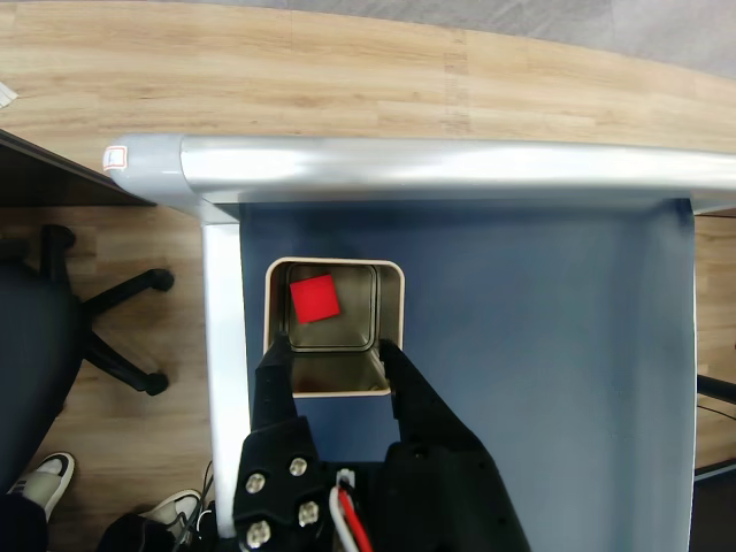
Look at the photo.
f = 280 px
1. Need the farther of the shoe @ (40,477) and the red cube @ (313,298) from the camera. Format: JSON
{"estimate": "shoe"}
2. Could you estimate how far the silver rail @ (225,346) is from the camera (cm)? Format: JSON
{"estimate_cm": 22.4}
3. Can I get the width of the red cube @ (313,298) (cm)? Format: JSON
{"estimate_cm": 3.4}
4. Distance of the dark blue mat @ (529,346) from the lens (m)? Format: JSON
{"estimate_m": 0.271}
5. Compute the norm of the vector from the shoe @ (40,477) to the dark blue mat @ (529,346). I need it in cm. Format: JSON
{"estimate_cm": 117.6}
